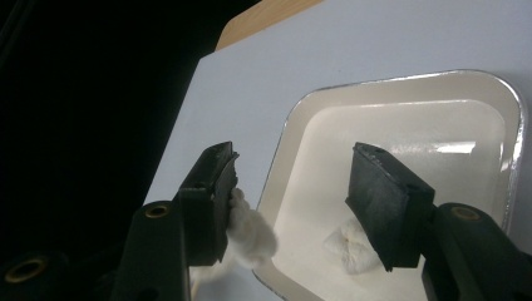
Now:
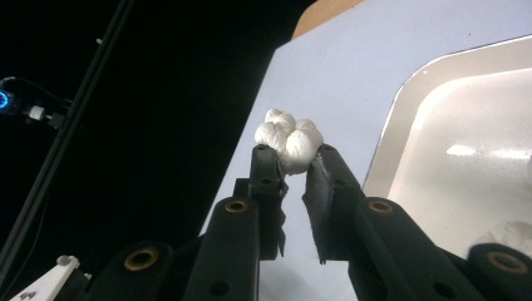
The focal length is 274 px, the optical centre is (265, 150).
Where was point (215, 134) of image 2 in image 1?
[144, 140]
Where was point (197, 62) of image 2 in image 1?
[122, 63]
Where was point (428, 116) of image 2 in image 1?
[312, 138]
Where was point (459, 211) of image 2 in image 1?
[327, 220]
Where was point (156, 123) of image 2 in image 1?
[75, 129]
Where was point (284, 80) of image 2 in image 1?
[205, 92]
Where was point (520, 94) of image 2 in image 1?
[367, 125]
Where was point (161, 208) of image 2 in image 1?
[84, 222]
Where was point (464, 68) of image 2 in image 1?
[335, 100]
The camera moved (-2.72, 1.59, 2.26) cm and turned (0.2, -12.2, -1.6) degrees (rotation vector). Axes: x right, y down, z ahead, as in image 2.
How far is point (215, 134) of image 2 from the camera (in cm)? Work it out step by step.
Match in image 1: (144, 140)
Lens distortion: small
With the camera's turn undone = (144, 140) rotated by (-0.2, 12.2, 1.6) degrees = (209, 139)
Shift in x = 209 - 215 = -6 px, too small to triangulate
Depth ≈ 96.8 cm
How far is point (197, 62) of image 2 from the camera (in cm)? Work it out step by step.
Match in image 1: (122, 63)
Lens distortion: small
With the camera's turn undone = (122, 63) rotated by (-0.2, 12.2, 1.6) degrees = (192, 68)
Shift in y = 68 - 62 = 6 px, too small to triangulate
Depth ≈ 94.1 cm
